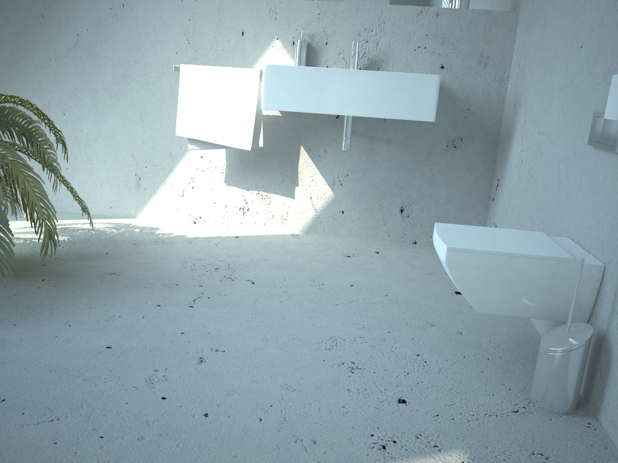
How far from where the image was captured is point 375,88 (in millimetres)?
2400

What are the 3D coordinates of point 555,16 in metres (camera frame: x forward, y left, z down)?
(2.08, -0.96, -0.84)

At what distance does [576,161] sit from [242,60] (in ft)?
5.77

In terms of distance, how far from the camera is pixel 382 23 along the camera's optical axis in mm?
2698

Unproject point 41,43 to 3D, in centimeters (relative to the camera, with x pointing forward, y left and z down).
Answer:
(292, 146, -103)

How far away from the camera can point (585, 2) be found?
1.80m

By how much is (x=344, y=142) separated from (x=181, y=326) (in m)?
1.32

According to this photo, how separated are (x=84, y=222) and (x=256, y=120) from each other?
3.71 ft

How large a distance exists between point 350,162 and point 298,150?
290mm

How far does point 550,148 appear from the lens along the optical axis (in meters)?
2.00

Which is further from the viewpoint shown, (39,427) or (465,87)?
(465,87)

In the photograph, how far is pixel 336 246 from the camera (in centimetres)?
283

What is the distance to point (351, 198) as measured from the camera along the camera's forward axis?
2.95 meters

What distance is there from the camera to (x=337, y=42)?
2746mm

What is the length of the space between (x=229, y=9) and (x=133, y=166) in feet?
3.32

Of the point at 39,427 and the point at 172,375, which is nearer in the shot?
the point at 39,427

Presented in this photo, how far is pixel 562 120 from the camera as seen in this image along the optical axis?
6.27 feet

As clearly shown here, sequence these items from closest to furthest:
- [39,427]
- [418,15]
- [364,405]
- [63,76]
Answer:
[39,427]
[364,405]
[418,15]
[63,76]

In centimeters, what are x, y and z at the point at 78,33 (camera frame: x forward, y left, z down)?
(288, 124, -107)

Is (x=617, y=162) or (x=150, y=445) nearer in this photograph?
(x=150, y=445)

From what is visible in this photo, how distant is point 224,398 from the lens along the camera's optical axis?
142 cm

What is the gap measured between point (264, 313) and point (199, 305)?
0.25 metres

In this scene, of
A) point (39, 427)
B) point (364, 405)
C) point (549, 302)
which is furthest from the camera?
point (549, 302)
